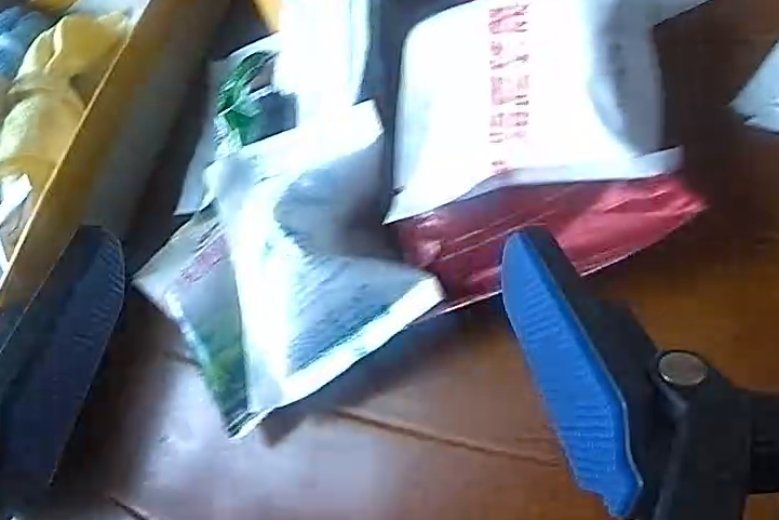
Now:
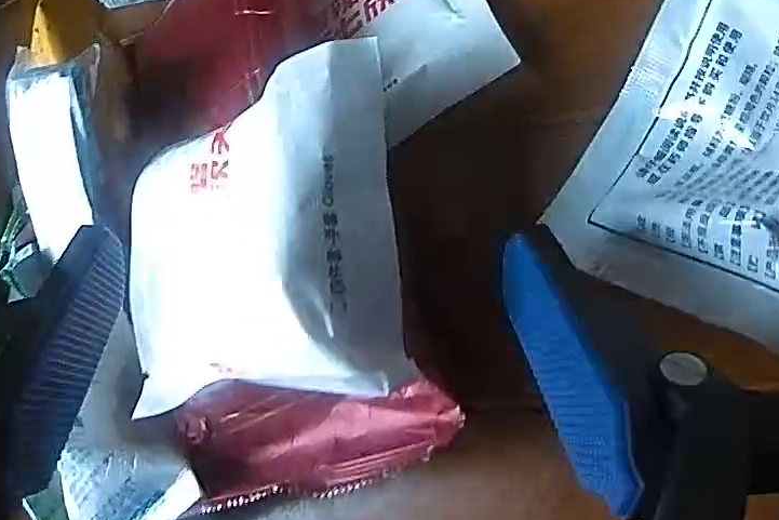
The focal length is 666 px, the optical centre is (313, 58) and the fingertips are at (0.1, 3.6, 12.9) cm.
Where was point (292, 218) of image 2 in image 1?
[592, 42]
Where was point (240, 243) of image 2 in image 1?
[546, 58]
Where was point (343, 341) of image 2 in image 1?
[625, 133]
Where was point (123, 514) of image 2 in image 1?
[334, 332]
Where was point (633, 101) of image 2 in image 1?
out of view
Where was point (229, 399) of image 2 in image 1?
[495, 205]
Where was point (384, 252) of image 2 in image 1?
[647, 84]
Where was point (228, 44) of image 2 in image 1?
out of view
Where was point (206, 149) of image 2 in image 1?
out of view
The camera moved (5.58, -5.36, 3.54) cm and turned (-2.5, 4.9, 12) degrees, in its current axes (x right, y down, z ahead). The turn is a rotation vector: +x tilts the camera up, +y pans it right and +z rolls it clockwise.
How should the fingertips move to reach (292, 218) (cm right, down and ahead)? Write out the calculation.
Same point in image 1: (592, 42)
Lens distortion: noticeable, but triangulation still works here
With the camera's turn undone = (592, 42) rotated by (2.5, -4.9, -12) degrees = (516, -36)
Disparity in y = -36 − 218 = -254 px
Pixels from centre = -36 − 58 = -94 px
Depth = (focal length × move down − pixels from centre × move ahead) / disparity = (666 × (-5.36) − (-94) × 3.54) / (-254) = (-3569.76 − (-332.76)) / (-254) = -3237 / (-254) = 12.7 cm
Right of the camera = (x − centre x) × depth / focal length = (292 − 313) × 12.7 / 666 = -0.4 cm
Down from the camera = (y − centre y) × depth / focal length = (218 − 58) × 12.7 / 666 = 3.1 cm
From the fingertips = (right, down, depth) − fingertips = (-0.4, 3.1, 12.7) − (0.1, 3.6, 12.9) = (-0.5, -0.5, -0.2) cm
Would closing now pinch that exact spot? yes
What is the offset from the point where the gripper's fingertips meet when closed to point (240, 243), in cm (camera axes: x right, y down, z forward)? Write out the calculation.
Same point in image 1: (546, 58)
Lens distortion: small
With the camera's turn undone = (546, 58) rotated by (2.5, -4.9, -12) degrees = (477, -12)
Disparity in y = -12 − 243 = -255 px
Pixels from centre = -12 − 58 = -70 px
Depth = (focal length × move down − pixels from centre × move ahead) / disparity = (666 × (-5.36) − (-70) × 3.54) / (-255) = (-3569.76 − (-247.8)) / (-255) = -3321.96 / (-255) = 13.0 cm
Right of the camera = (x − centre x) × depth / focal length = (240 − 313) × 13.0 / 666 = -1.4 cm
Down from the camera = (y − centre y) × depth / focal length = (243 − 58) × 13.0 / 666 = 3.6 cm
From the fingertips = (right, down, depth) − fingertips = (-1.4, 3.6, 13.0) − (0.1, 3.6, 12.9) = (-1.5, 0.0, 0.1) cm
Would closing now pinch that exact spot? yes
